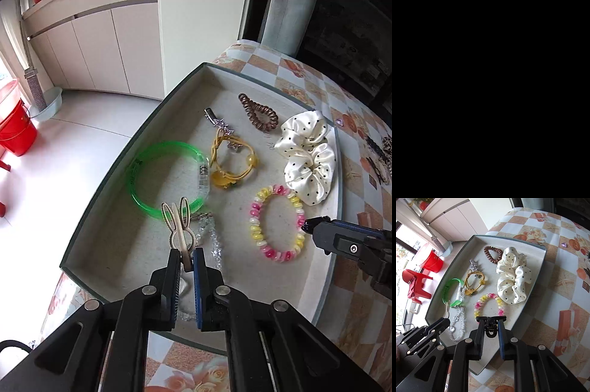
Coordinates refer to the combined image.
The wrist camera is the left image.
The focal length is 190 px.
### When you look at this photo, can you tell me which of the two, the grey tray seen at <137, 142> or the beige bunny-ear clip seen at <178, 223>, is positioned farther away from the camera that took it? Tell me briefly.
Looks like the grey tray.

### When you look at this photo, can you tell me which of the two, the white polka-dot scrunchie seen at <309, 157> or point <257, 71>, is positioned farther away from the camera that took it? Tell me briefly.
Looks like point <257, 71>.

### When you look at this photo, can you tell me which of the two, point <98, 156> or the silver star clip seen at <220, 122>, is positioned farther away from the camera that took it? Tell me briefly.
Looks like point <98, 156>.

